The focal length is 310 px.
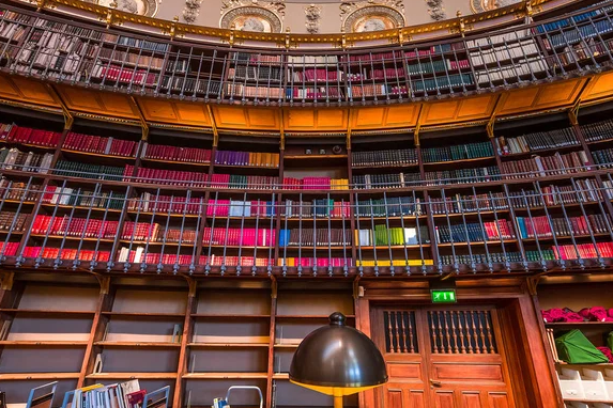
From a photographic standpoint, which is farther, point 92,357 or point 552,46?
point 552,46

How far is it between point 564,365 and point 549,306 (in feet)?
2.06

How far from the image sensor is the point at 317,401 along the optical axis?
10.6 ft

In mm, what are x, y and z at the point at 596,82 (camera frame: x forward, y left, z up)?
(3606, -3408, 1426)

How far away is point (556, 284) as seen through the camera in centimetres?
338

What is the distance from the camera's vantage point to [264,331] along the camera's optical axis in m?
3.50

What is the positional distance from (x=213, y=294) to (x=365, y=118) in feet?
9.78

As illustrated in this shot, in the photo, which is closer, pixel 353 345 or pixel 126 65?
pixel 353 345

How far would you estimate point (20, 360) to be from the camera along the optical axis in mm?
3194

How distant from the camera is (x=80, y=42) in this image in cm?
418

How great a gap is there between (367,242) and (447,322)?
4.09ft

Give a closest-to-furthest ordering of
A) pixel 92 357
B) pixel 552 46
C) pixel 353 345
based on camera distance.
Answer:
pixel 353 345
pixel 92 357
pixel 552 46

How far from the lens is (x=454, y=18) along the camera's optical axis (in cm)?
485

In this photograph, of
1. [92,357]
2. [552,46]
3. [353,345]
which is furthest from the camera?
[552,46]

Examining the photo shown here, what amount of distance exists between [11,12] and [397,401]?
6912mm

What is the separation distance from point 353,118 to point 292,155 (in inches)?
38.4

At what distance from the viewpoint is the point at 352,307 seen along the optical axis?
358 cm

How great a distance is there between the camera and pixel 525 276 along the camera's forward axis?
3.15 metres

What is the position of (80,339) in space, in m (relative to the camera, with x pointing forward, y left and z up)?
(3.32, 2.41, -1.44)

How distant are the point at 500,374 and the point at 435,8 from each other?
222 inches

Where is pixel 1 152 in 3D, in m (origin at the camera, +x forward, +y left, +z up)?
(3.68, 3.59, 0.61)

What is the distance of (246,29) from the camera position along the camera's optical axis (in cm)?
547

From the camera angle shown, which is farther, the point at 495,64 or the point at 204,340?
the point at 495,64
